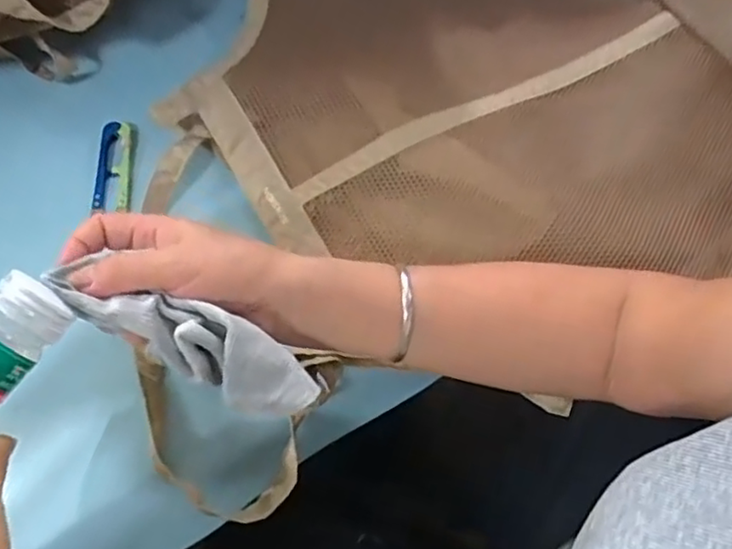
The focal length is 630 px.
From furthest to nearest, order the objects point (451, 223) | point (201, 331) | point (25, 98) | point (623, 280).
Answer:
point (25, 98) > point (451, 223) > point (623, 280) > point (201, 331)

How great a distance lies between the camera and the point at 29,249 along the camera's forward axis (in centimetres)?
46.5

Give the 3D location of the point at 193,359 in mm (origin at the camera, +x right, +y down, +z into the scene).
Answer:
(-91, 45, 331)

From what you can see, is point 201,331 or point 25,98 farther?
point 25,98

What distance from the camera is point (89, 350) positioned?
0.412 meters

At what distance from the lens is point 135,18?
56.4 centimetres

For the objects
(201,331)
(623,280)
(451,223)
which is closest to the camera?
(201,331)

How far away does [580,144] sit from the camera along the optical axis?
0.496m

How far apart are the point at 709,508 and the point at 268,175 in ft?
1.144

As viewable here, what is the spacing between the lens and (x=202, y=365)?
0.336m

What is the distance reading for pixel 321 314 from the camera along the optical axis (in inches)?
13.98

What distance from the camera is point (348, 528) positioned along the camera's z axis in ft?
2.011

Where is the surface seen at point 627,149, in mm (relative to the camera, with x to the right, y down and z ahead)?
(205, -98, 499)

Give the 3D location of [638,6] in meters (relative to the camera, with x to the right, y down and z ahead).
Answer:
(0.236, -0.233, 0.554)

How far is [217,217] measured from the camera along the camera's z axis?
477mm

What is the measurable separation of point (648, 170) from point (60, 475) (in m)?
0.468

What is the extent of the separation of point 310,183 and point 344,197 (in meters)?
0.028

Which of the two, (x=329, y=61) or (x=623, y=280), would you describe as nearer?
(x=623, y=280)

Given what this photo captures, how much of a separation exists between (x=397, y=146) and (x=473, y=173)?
2.36 inches

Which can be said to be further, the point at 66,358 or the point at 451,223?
the point at 451,223

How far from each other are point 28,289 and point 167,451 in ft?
0.452

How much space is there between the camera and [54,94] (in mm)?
528

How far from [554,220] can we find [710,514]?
10.08 inches
